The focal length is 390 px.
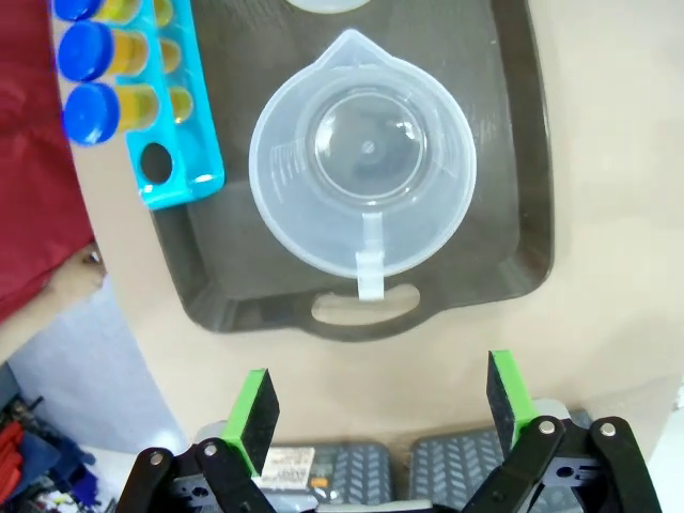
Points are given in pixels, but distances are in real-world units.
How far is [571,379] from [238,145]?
368mm

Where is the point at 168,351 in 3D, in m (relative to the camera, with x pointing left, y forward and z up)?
(0.175, 0.352, -0.088)

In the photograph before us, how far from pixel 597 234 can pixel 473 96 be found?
154 millimetres

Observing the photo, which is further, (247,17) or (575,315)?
(575,315)

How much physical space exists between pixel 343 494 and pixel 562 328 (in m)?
0.25

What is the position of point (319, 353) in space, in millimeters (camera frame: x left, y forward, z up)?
(23, 336, -80)

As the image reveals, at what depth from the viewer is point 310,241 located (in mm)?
183

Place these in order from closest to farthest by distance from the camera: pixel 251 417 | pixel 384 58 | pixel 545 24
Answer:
1. pixel 251 417
2. pixel 384 58
3. pixel 545 24

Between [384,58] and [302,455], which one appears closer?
[384,58]

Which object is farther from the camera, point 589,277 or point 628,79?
point 589,277

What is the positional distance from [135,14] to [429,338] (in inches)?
12.94

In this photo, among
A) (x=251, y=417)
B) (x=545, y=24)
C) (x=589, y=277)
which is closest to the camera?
(x=251, y=417)

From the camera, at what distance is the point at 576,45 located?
0.718 ft

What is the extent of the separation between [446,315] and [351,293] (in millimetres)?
81

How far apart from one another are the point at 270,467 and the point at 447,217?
0.32m

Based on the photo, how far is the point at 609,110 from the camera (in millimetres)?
234

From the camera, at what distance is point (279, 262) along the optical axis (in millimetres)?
301

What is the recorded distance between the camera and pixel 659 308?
0.29 metres

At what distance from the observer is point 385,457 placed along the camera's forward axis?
355mm

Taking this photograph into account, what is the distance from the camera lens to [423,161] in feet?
0.85

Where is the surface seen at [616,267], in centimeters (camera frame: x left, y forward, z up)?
(-23.7, 28.1, -0.4)

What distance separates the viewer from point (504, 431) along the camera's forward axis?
0.10m

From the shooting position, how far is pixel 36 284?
37.3cm
